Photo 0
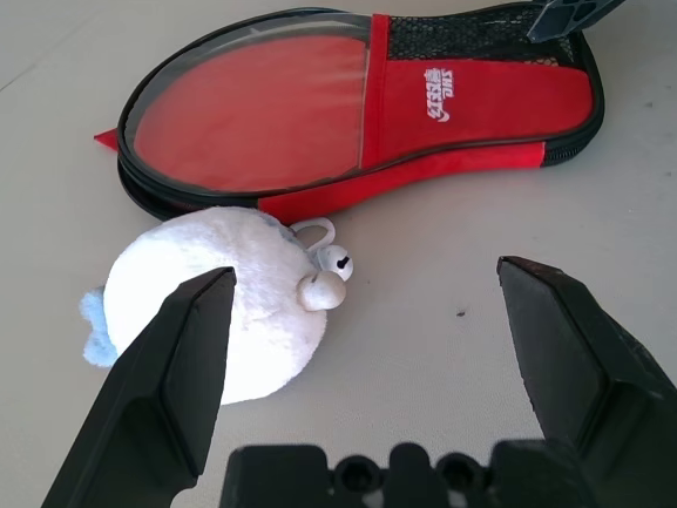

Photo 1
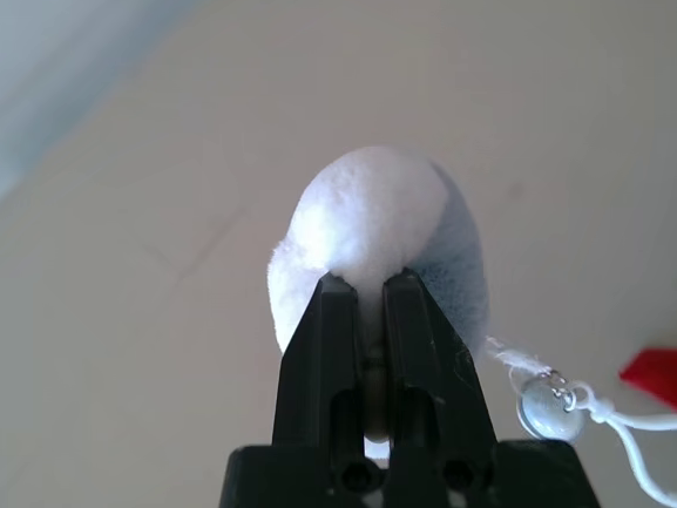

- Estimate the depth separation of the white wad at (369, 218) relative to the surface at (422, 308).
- 2.2 cm
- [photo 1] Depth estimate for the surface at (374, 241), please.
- 11.8 cm
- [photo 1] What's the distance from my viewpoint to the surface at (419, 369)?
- 8.2 cm
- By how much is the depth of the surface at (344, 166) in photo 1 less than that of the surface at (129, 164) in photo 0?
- 15.8 cm
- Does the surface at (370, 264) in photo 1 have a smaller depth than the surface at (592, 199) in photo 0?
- yes
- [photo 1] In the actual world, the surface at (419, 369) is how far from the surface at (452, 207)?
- 6.0 cm
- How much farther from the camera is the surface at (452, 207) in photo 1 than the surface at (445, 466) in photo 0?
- 6.7 cm
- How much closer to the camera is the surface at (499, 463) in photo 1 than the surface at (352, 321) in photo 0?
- 16.8 cm
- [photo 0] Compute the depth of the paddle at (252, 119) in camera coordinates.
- 30.8 cm
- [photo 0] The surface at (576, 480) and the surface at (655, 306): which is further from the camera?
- the surface at (655, 306)
